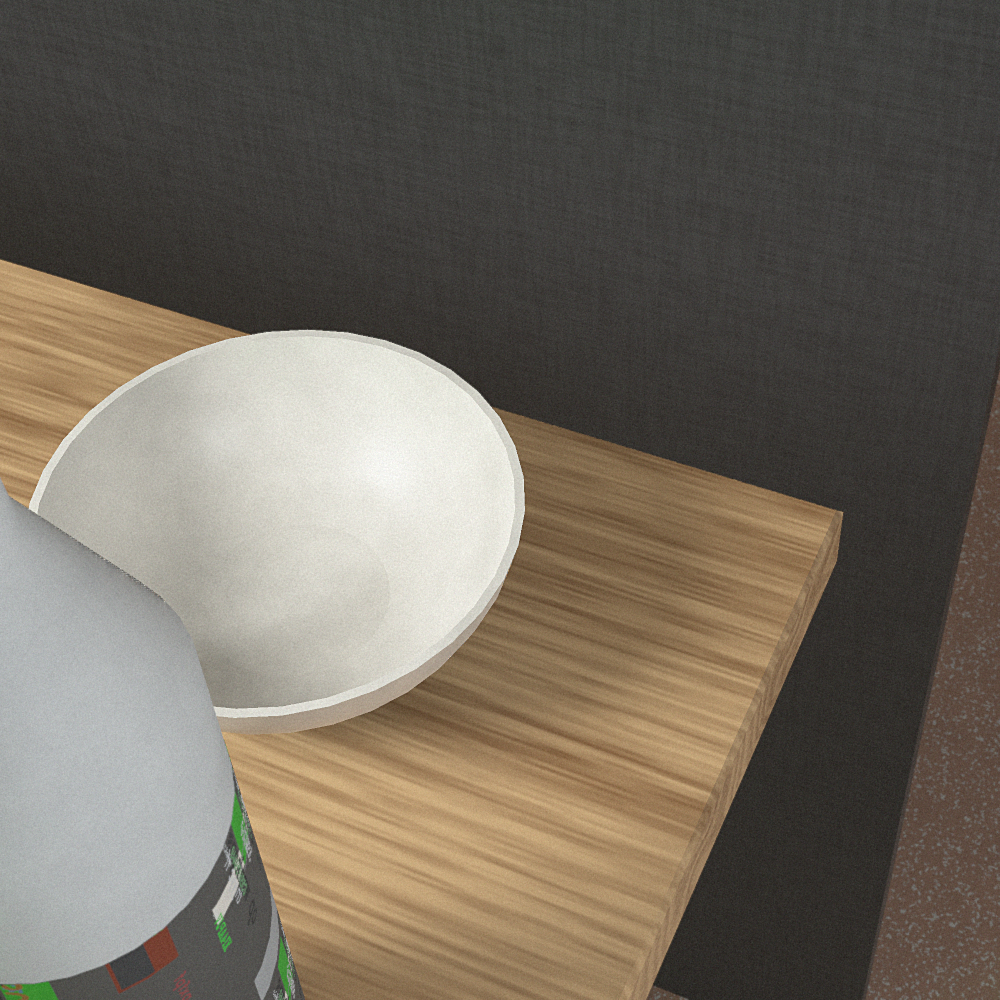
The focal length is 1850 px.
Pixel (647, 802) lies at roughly 54.5 centimetres from the camera.
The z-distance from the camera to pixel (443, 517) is 60.1 centimetres.
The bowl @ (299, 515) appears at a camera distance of 61.8 centimetres.
